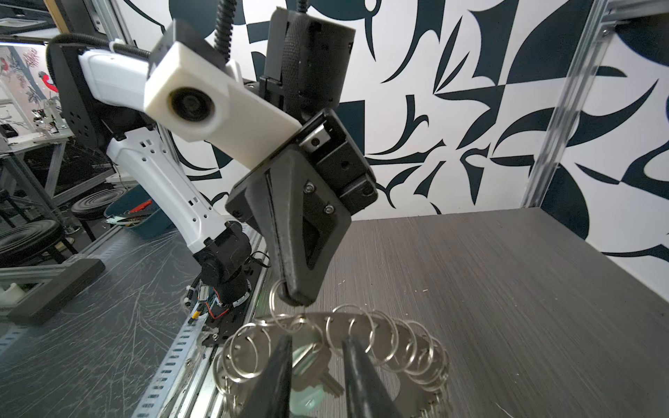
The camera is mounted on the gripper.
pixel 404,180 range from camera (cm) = 69.0
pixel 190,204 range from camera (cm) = 39.0
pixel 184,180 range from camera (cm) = 39.3
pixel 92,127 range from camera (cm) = 32.2
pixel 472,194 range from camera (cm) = 69.3
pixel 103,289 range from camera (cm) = 54.7
